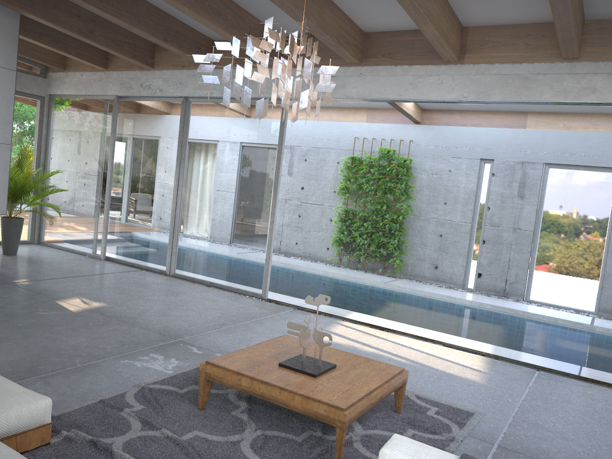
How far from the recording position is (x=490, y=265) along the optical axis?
385 inches

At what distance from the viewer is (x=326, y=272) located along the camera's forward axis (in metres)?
10.4

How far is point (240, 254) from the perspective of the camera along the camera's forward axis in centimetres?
753

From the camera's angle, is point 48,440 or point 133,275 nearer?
point 48,440

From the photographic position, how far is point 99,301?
244 inches

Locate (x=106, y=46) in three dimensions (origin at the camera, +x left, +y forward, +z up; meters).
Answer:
(2.78, 7.39, 2.55)

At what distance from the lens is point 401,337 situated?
20.0 feet

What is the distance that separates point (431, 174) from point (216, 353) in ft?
22.2

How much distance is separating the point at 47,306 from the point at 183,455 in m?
3.46

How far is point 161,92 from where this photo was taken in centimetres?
811

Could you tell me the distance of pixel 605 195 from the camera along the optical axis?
888cm

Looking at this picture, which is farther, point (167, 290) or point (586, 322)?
point (586, 322)

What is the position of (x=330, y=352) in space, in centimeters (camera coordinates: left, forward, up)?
(-19, 408, -95)

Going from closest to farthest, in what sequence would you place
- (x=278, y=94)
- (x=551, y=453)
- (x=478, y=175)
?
(x=278, y=94) → (x=551, y=453) → (x=478, y=175)

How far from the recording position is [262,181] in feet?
24.1

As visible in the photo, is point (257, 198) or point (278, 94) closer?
point (278, 94)

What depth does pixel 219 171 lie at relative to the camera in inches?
304

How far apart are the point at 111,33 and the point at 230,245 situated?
11.2ft

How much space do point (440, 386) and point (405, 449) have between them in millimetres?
2482

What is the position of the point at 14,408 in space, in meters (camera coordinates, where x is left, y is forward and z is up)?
(1.52, 2.76, -0.93)

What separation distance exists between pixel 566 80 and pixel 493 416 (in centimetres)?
334

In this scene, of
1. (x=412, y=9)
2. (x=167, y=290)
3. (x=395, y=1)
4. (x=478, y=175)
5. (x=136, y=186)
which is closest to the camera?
(x=412, y=9)

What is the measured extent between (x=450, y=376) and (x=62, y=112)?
26.3 feet
